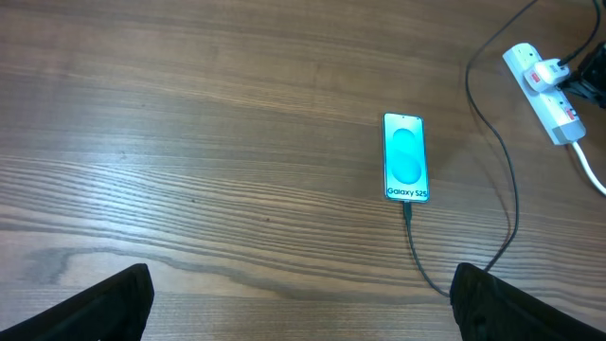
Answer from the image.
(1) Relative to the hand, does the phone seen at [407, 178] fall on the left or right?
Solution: right
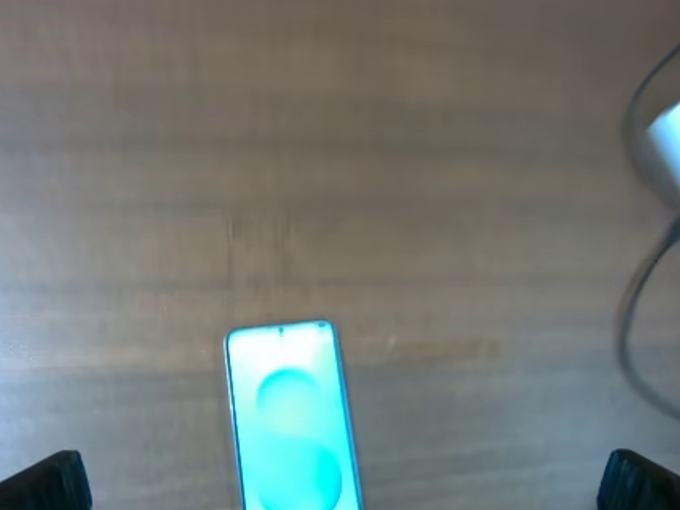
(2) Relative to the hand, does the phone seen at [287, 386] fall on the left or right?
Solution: left
